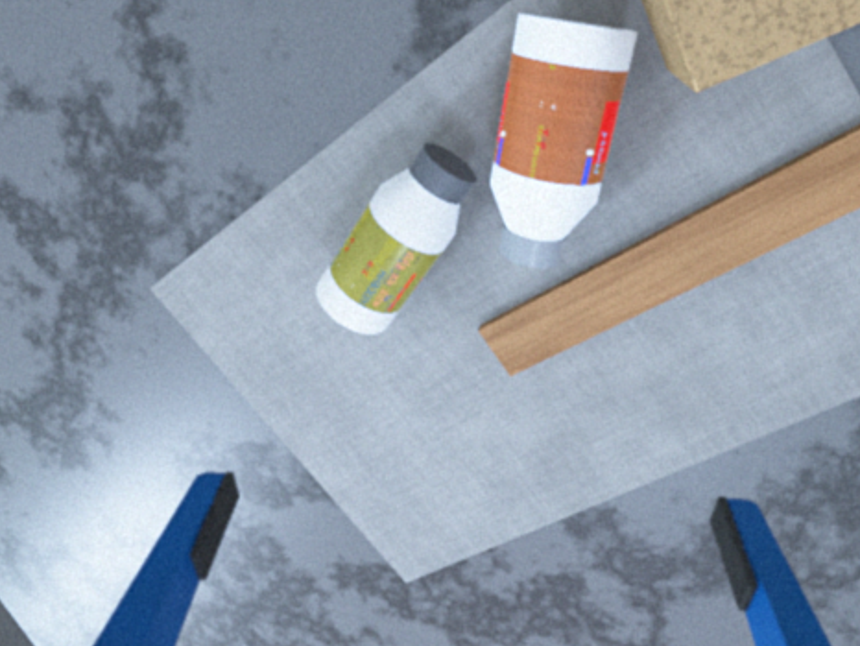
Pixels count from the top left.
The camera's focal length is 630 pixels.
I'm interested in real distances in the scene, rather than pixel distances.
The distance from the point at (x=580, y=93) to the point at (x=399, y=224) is 99 mm.
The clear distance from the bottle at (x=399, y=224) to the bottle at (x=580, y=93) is 8 mm.
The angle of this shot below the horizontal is 60°.
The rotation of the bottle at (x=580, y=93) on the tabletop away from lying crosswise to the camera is 83°.
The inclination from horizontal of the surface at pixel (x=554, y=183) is 11°.
